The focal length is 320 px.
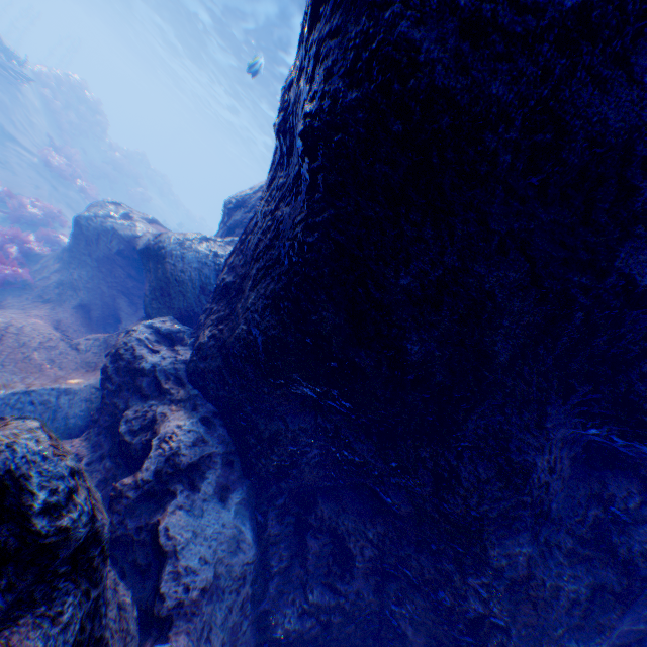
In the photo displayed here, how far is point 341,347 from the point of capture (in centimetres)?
249

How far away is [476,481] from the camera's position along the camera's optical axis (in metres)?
2.55

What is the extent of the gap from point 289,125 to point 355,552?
415cm

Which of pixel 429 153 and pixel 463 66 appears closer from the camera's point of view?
pixel 463 66

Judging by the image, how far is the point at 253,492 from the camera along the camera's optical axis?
379cm

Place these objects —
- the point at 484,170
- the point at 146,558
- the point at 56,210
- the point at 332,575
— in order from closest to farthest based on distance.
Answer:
the point at 484,170, the point at 146,558, the point at 332,575, the point at 56,210

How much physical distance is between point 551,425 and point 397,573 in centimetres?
219

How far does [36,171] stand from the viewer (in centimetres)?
1365

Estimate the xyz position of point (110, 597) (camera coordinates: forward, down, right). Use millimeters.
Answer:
(1887, 1601, -1241)

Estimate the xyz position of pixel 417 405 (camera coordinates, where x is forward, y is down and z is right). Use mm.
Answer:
(2600, 662, 751)

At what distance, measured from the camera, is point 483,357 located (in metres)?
2.18

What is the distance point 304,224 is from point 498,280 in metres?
1.30

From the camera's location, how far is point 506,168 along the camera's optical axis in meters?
1.68

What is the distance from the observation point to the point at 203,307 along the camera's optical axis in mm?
5078

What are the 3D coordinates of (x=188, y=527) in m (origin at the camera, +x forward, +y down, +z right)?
(2.88, 1.81, -1.20)

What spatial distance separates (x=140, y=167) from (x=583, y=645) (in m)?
37.0

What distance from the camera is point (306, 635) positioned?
337cm

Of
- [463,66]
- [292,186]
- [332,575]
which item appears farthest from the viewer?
[332,575]

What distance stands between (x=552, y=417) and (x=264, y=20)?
69.8 feet

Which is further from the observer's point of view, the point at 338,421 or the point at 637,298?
the point at 338,421

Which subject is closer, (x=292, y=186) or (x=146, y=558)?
(x=292, y=186)

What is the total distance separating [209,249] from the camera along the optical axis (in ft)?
18.0

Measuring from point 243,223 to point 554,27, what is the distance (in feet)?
18.9
